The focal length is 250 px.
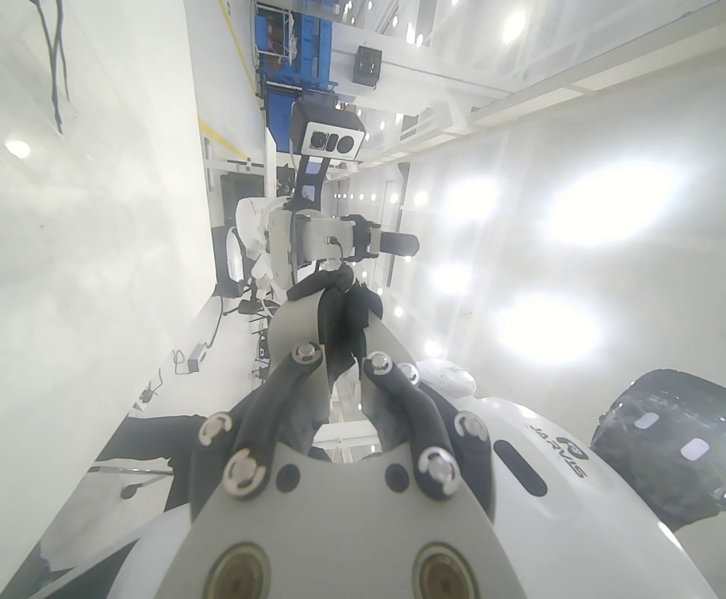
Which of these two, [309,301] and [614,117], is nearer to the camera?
[309,301]

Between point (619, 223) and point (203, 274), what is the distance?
457.9cm

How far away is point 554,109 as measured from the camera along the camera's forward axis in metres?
3.729

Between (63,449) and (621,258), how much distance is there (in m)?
4.686

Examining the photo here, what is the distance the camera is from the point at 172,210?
1.420 feet

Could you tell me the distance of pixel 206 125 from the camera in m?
2.397

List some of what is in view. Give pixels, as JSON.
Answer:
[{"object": "zip tie", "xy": [340, 318]}]

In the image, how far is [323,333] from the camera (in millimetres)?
118

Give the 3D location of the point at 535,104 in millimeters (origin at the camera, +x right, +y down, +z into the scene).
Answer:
(2866, -2978, 3896)

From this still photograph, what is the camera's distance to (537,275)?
382.5 cm

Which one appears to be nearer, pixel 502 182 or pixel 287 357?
pixel 287 357

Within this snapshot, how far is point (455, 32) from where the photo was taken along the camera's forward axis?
449.6 centimetres

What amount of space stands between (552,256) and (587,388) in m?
1.833

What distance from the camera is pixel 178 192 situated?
0.452 m

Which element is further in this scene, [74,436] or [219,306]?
[219,306]

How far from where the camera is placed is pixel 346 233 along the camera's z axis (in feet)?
0.672

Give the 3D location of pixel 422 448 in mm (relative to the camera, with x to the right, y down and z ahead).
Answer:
(18, 37, 62)

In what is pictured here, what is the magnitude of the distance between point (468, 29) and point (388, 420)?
21.612ft
